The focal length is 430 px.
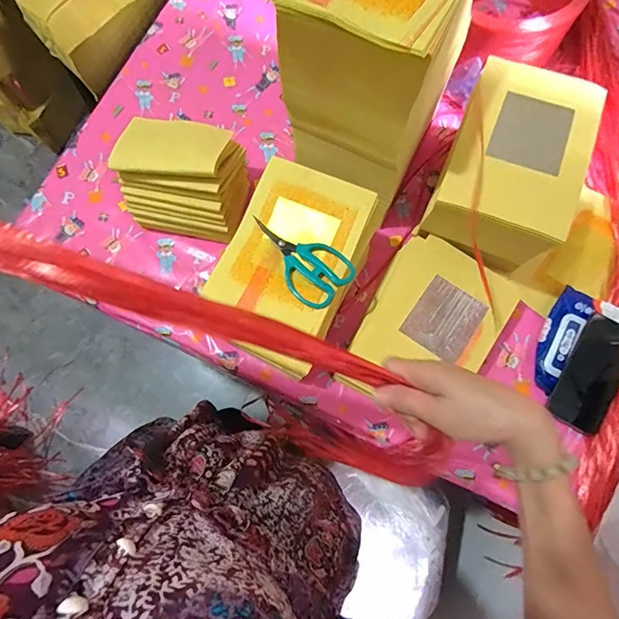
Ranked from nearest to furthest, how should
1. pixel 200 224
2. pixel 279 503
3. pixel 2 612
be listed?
pixel 2 612 < pixel 279 503 < pixel 200 224

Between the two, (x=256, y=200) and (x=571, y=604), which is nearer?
(x=571, y=604)

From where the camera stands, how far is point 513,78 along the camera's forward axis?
56.2cm

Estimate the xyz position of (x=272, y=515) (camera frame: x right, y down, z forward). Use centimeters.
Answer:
(-3.8, 20.9, 43.2)

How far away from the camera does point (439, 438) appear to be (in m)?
0.606

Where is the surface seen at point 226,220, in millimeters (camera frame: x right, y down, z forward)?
(-125, -134, 642)

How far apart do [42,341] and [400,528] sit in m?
1.252

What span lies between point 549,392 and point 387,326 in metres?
0.261

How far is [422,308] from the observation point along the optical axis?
0.614 m

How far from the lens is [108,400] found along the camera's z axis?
1.352 meters

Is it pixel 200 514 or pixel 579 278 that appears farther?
pixel 579 278

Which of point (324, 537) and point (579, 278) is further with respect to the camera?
point (579, 278)

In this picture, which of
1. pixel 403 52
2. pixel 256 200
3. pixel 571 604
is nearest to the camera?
pixel 571 604

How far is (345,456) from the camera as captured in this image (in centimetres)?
64.2

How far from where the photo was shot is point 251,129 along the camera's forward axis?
748 millimetres

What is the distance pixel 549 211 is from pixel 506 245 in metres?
0.093

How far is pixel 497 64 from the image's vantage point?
1.878ft

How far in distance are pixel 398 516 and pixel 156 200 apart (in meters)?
0.691

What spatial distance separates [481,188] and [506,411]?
318mm

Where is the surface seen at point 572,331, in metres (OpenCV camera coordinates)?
(0.394, 0.033, 0.640)

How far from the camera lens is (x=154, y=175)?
590mm

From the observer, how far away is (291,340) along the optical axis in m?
0.351

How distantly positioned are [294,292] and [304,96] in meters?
0.239
